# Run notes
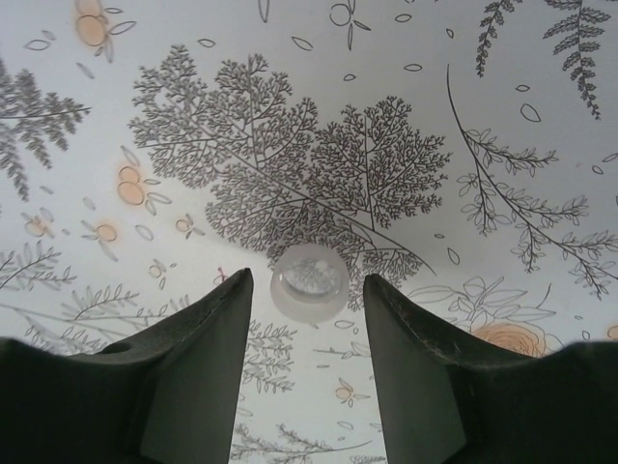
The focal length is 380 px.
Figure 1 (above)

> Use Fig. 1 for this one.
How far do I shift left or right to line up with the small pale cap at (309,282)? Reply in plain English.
It's 0.1cm to the right.
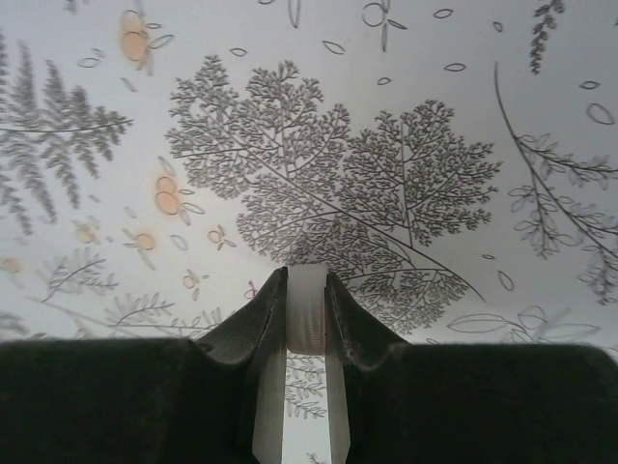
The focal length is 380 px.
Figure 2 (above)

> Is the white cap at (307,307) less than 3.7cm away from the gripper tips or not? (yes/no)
Yes.
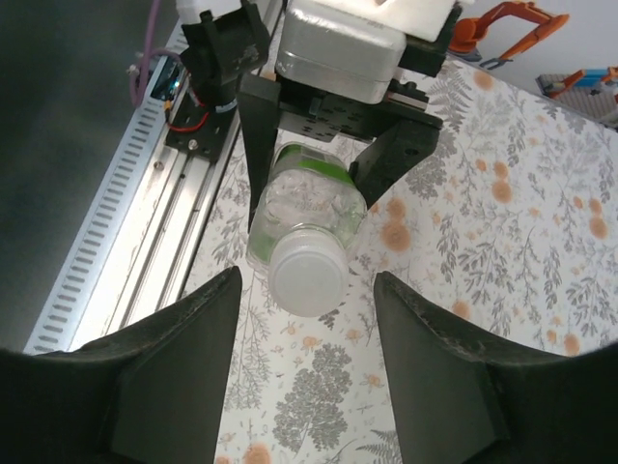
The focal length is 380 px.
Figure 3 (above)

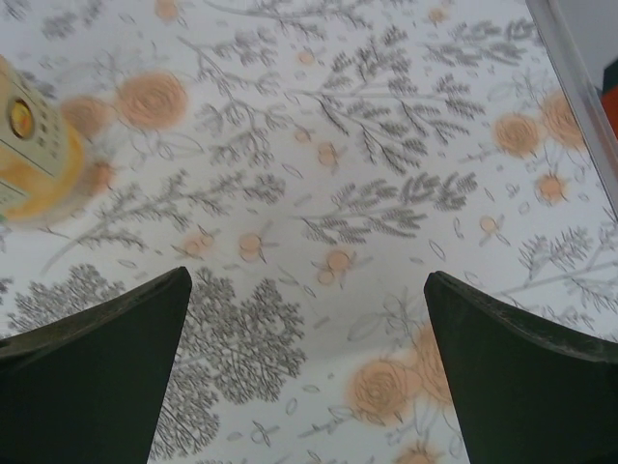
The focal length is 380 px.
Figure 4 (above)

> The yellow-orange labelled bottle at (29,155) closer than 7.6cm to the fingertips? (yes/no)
No.
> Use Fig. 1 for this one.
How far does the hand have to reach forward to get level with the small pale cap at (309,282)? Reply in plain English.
Around 0.9cm forward.
